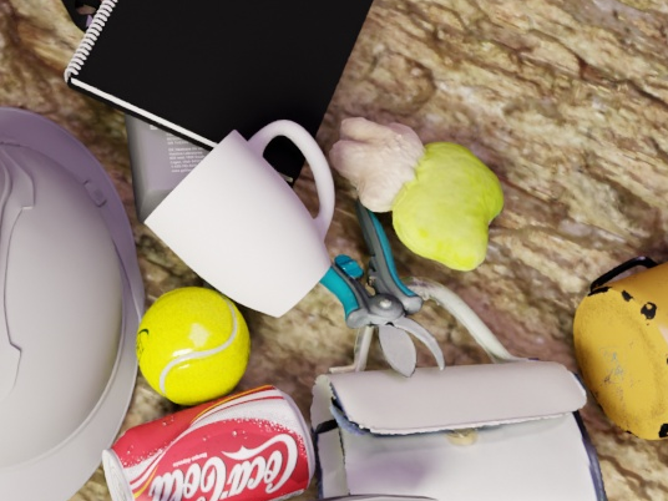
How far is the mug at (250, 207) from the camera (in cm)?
63.8
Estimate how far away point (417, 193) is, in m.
0.69
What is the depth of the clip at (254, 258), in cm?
68.2
